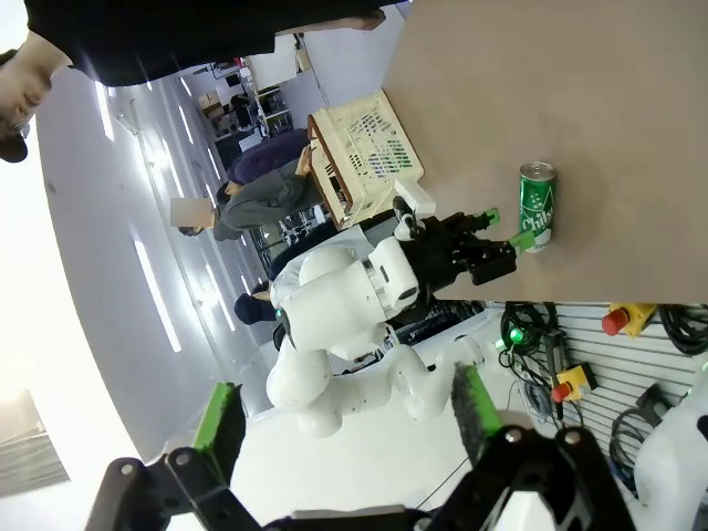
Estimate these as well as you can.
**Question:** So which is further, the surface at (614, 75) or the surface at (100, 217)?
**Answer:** The surface at (100, 217) is further away.

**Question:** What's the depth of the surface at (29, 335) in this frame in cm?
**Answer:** About 182 centimeters from the camera.

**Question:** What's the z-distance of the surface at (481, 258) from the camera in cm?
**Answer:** The surface at (481, 258) sits about 50 centimeters away.

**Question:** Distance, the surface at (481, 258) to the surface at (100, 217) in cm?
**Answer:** Straight line: 300 centimeters.

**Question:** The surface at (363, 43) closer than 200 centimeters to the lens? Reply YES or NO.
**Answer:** NO

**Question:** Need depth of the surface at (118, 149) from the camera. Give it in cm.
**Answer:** 333 centimeters from the camera.

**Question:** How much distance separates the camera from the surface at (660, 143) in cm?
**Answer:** About 30 centimeters.

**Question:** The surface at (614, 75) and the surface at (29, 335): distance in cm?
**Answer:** I get 277 centimeters.

